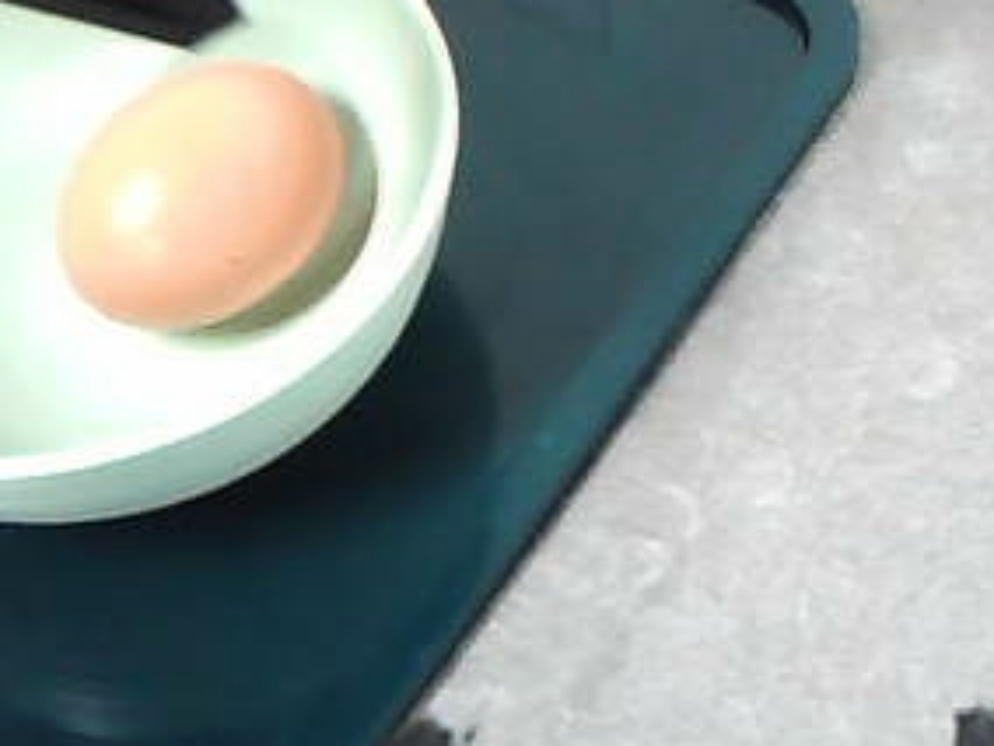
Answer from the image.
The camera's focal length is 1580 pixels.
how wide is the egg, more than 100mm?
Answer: No
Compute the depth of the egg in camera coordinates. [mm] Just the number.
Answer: 294
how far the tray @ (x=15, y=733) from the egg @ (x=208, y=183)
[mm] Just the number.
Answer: 103
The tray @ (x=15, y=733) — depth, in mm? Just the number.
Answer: 276
